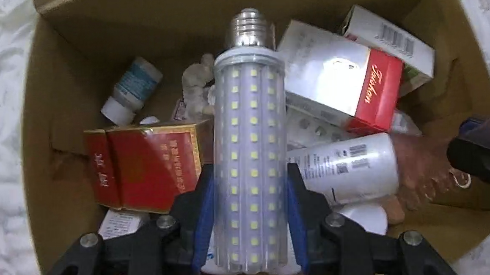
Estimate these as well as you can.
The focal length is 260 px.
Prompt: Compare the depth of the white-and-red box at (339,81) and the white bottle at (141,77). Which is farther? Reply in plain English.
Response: The white bottle is further away.

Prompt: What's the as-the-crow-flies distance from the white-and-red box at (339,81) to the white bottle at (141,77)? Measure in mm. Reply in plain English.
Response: Just about 142 mm.

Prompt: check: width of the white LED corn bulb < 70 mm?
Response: Yes.

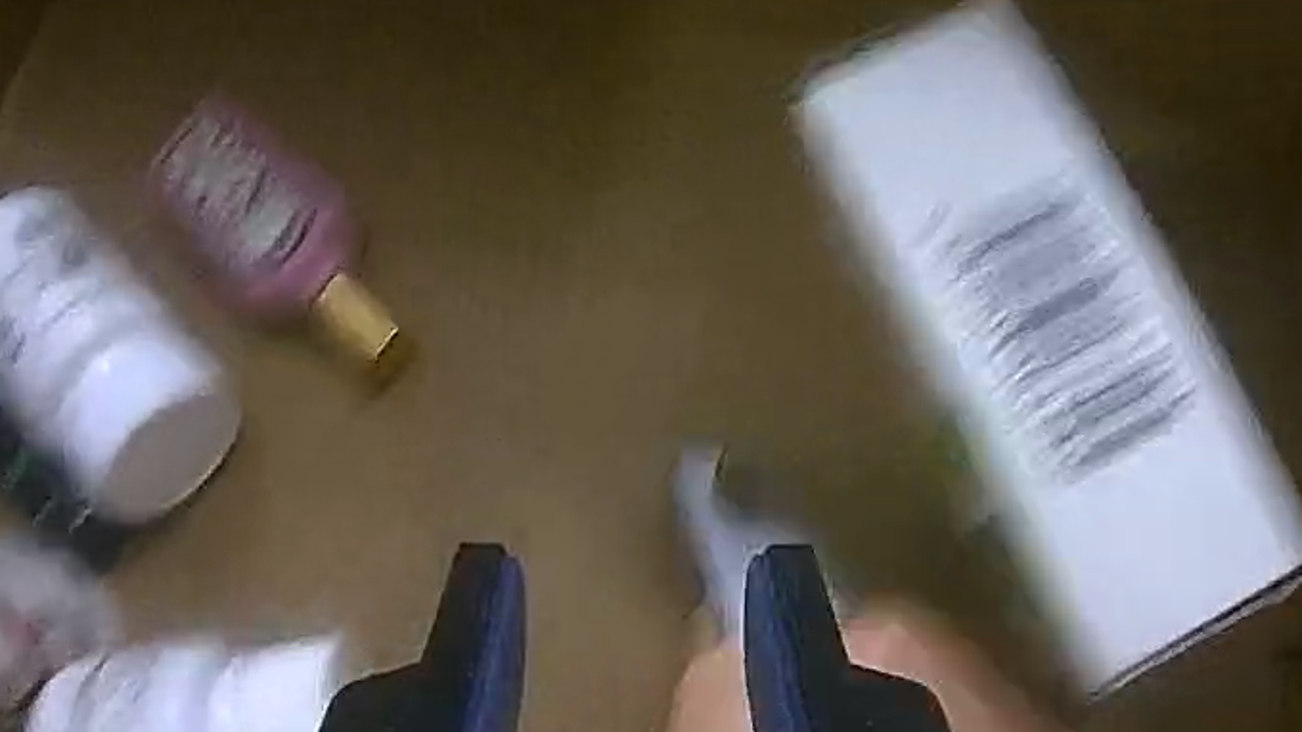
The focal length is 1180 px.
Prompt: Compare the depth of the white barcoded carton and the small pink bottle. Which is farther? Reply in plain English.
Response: The small pink bottle is further away.

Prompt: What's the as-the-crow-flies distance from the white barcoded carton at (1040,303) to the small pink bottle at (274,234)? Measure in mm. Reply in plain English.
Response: Just about 128 mm.

